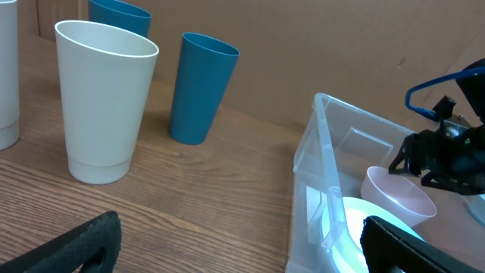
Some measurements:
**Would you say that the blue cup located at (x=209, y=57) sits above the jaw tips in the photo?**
Yes.

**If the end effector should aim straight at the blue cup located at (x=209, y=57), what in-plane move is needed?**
About 4.7 centimetres left and 2.2 centimetres up.

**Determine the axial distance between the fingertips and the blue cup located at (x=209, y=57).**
That'd be 28.0 centimetres.

